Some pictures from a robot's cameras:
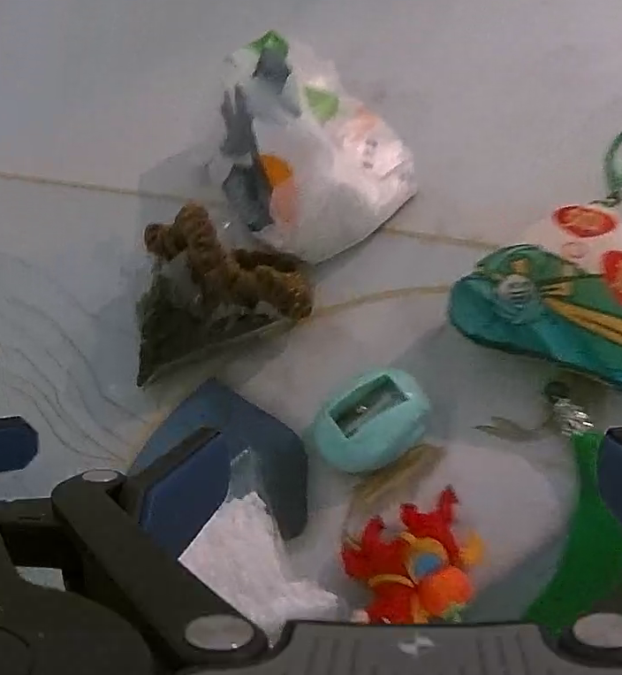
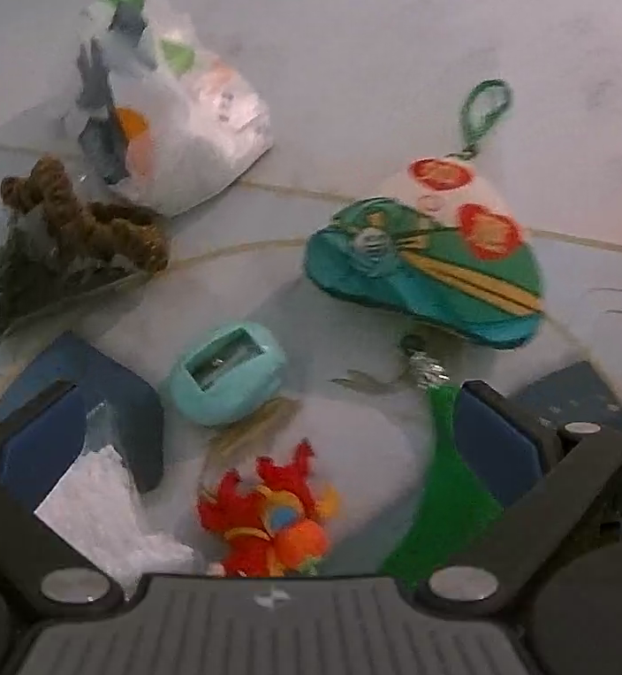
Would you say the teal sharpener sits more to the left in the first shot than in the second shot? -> No.
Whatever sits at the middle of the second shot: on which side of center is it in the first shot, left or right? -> Right.
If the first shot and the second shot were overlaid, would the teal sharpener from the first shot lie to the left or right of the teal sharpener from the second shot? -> Right.
